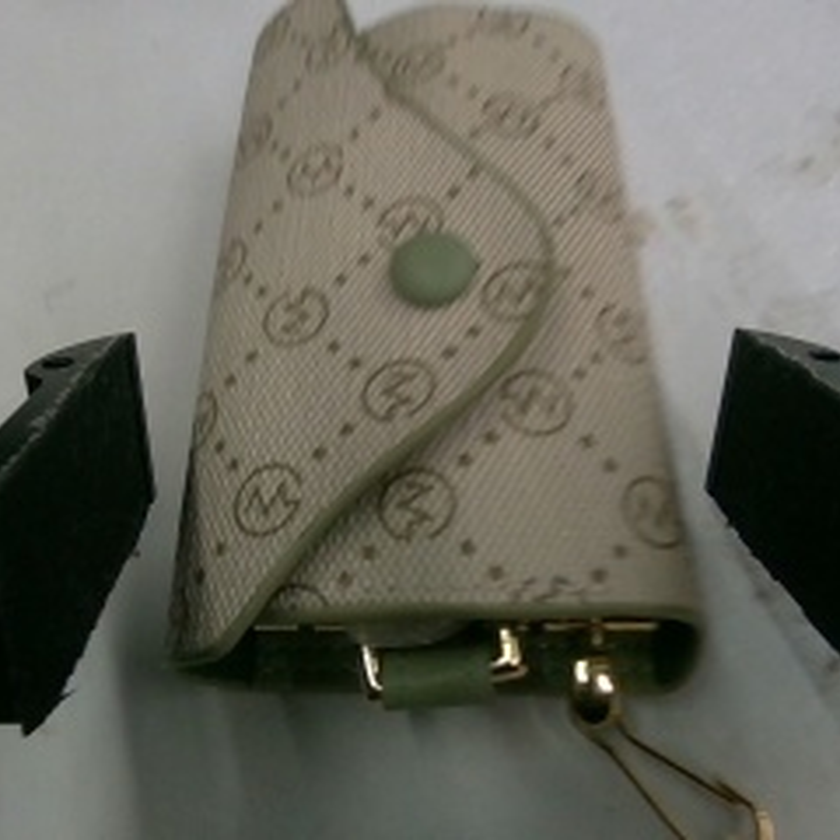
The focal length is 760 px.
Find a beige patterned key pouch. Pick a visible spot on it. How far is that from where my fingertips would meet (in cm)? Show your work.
Where the fingertips would meet: at (430, 463), depth ≈ 11.2 cm
Beige patterned key pouch: at (428, 530), depth ≈ 8.1 cm
Ahead = object depth - fingertip depth = 8.1 - 11.2 = -3.1 cm
Right of the fingertips ≈ -0.3 cm
Down from the fingertips ≈ 0.5 cm
Total distance = √(ahead² + right² + down²) = √((-3.1)² + (-0.3)² + 0.5²) = 3.2 cm
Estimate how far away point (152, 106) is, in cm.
16.2
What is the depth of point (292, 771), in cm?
9.5
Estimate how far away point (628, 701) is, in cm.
9.4
